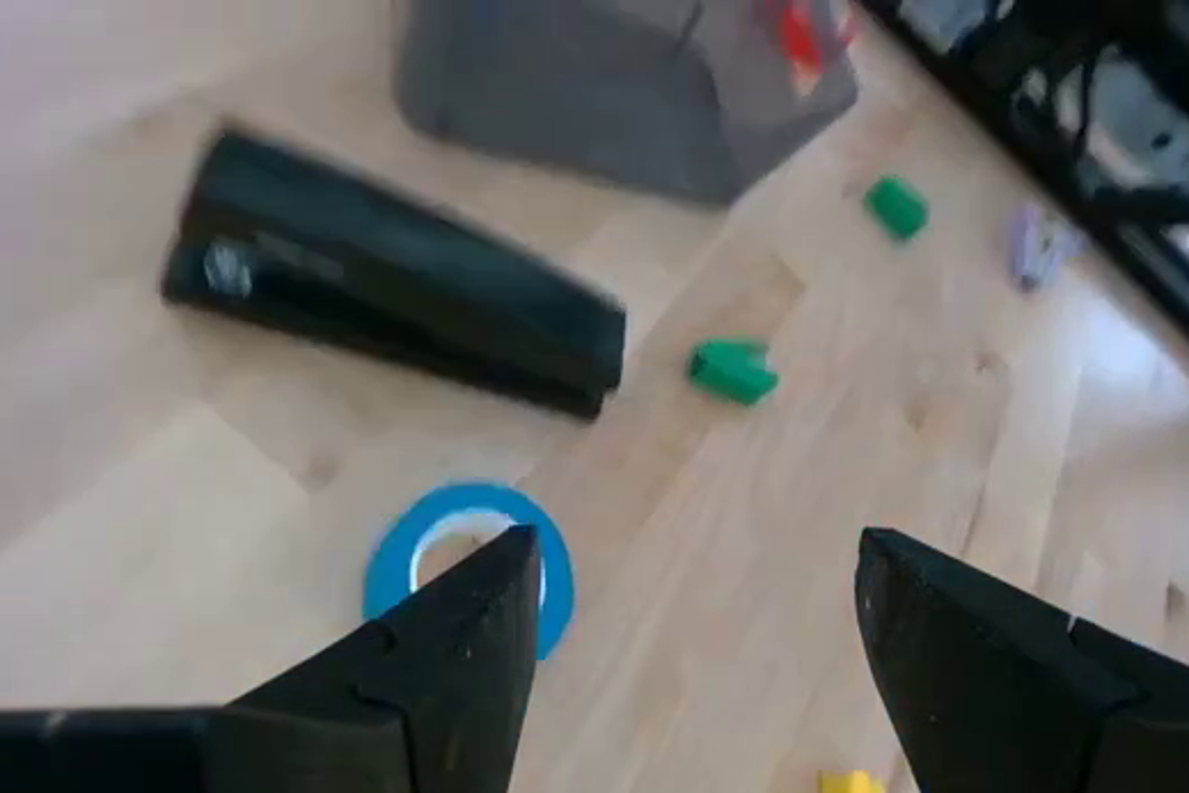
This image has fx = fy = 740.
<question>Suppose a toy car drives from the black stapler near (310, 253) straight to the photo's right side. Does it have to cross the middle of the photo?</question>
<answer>yes</answer>
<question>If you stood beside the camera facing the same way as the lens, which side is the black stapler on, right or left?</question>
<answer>left</answer>
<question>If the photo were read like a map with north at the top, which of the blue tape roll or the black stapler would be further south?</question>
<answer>the blue tape roll</answer>
